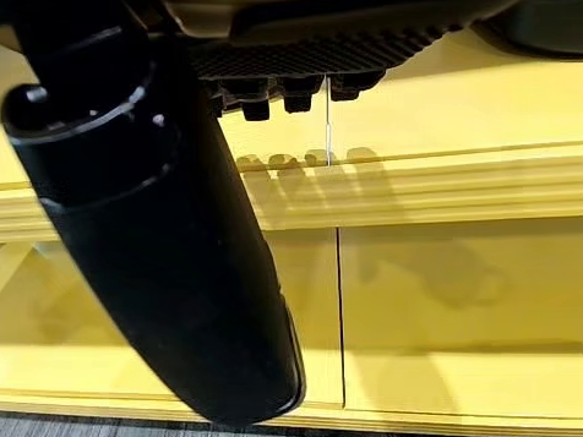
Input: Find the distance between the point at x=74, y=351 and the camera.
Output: The distance between the lens and the point at x=74, y=351 is 60.2 centimetres.
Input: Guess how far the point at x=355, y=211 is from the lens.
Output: The distance between the lens and the point at x=355, y=211 is 20.7 centimetres.
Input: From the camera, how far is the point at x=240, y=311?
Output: The distance between the camera and the point at x=240, y=311 comes out to 7.3 centimetres.
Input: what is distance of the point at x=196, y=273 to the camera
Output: The point at x=196, y=273 has a depth from the camera of 6.5 centimetres.
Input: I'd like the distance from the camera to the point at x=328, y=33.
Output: The point at x=328, y=33 sits 5.9 centimetres from the camera.
